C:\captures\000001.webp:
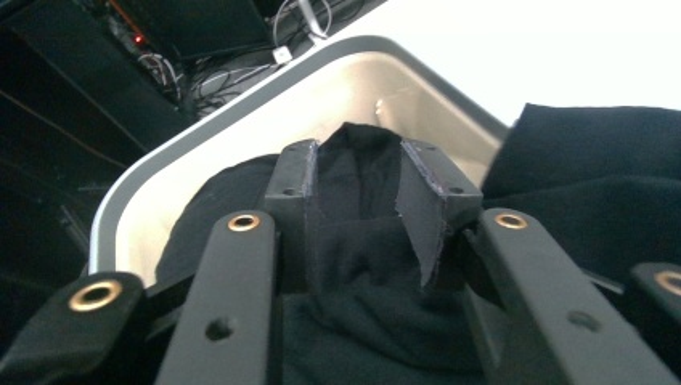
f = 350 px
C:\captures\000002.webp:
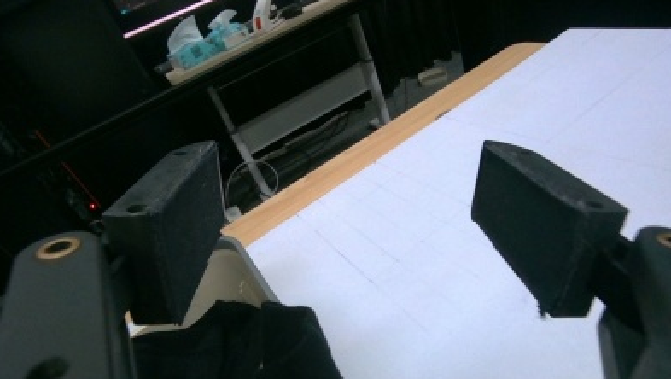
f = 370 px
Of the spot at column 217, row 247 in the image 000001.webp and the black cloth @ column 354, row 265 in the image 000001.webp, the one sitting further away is the black cloth @ column 354, row 265 in the image 000001.webp.
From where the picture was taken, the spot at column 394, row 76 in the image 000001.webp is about one hundred ninety-seven millimetres away.
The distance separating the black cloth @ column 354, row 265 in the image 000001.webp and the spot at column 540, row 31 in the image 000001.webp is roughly two hundred thirty-nine millimetres.
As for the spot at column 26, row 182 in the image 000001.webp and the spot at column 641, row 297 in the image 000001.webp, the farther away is the spot at column 26, row 182 in the image 000001.webp.
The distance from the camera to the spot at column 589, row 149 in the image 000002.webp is three hundred fifty-six millimetres.
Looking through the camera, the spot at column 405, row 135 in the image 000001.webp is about two hundred twenty-eight millimetres away.
